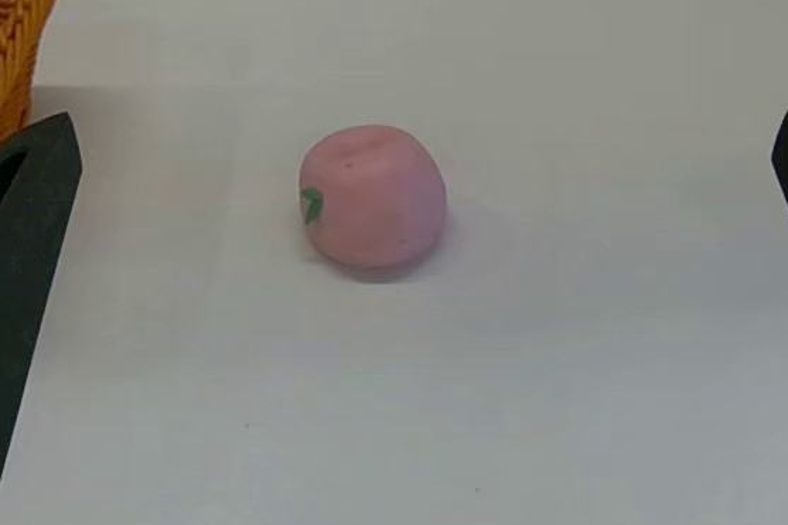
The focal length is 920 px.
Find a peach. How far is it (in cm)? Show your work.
Position in the image: (371, 195)
Endpoints: (369, 125), (377, 277)
Size in pixels = sqrt((377 - 369)^2 + (277 - 125)^2) = 152 px
Actual size ≈ 6.5 cm
Distance from the camera = focal length * actual size / size in pixels = 920 * 6.5 / 152 = 39.3 cm
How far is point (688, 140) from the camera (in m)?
0.472
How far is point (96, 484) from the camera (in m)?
0.325
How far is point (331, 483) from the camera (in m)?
0.323
